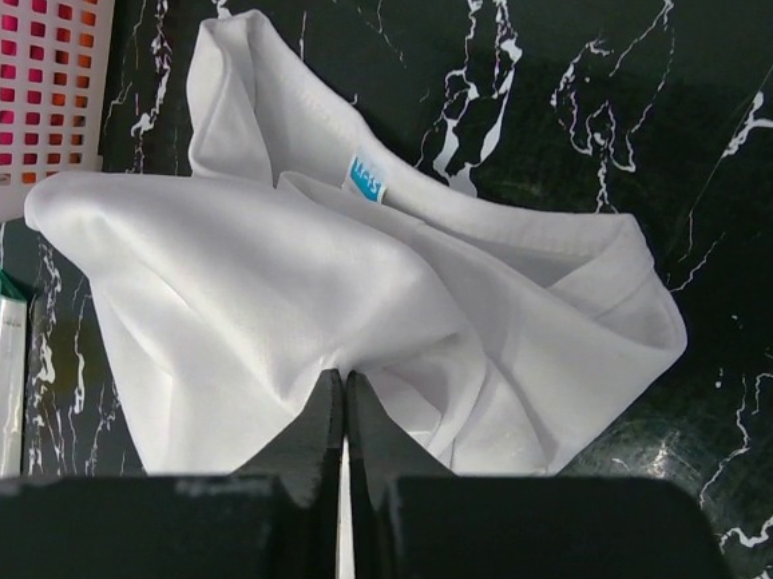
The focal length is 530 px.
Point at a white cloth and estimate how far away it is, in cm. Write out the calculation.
Location: (504, 329)
Edge pixels: (78, 173), (581, 448)
Apparent span = √((581 − 78)² + (448 − 173)²) = 573 px
Actual span ≈ 19.5 cm
Distance = focal length × actual span / apparent span = 530 × 19.5 / 573 = 18.0 cm
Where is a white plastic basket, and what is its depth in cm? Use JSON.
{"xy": [15, 58], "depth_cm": 23.9}
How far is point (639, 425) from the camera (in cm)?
15.7
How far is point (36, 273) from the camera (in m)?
0.401
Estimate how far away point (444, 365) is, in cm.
16.4
